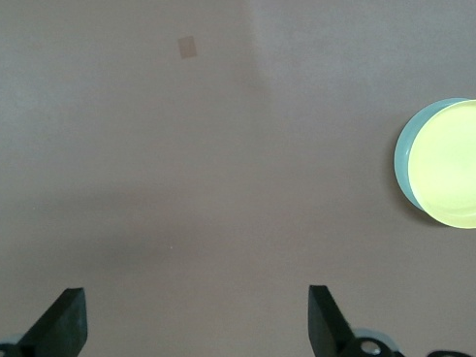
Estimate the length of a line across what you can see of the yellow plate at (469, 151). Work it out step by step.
Real span ≈ 18.6 cm
Opposite edges: (468, 100), (468, 228)
Apparent span = 228 - 100 = 128 px
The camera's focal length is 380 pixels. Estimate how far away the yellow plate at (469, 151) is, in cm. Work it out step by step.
Distance = focal length · real span / apparent span = 380 · 18.6 / 128 = 55.2 cm
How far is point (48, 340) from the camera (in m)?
0.12
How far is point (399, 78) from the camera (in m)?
0.55
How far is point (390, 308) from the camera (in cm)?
58.5
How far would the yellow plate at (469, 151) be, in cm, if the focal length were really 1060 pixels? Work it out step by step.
Distance = focal length · real span / apparent span = 1060 · 18.6 / 128 = 154.0 cm
